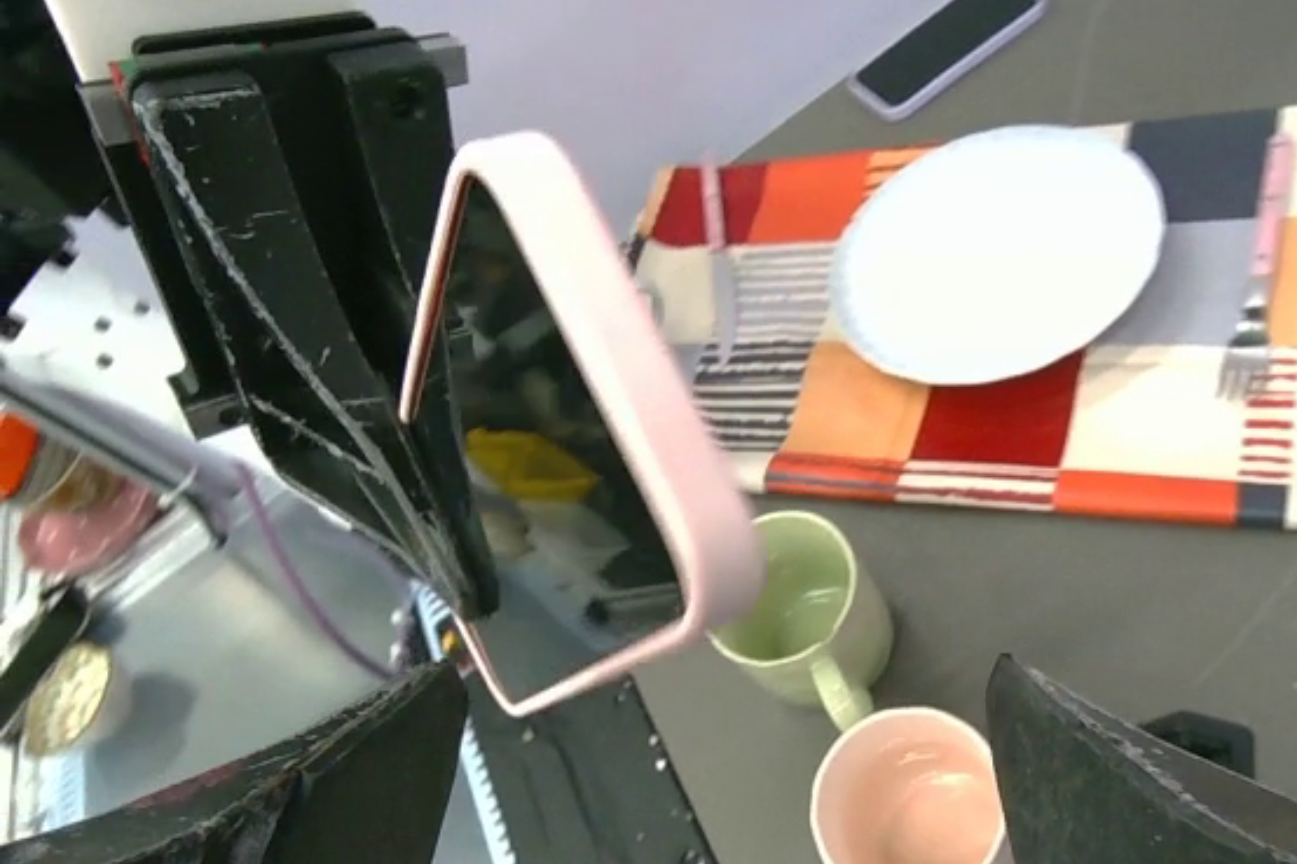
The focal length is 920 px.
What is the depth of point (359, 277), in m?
0.22
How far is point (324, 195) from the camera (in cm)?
20.5
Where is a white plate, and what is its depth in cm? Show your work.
Location: (1003, 254)
Edge pixels: (837, 329), (1155, 181)
Size in the image = √((1155 - 837)² + (329 - 181)²) = 351 px
Physical size ≈ 21.1 cm
Distance from the camera = focal length · physical size / size in the image = 920 · 21.1 / 351 = 55.3 cm
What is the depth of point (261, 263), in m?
0.19
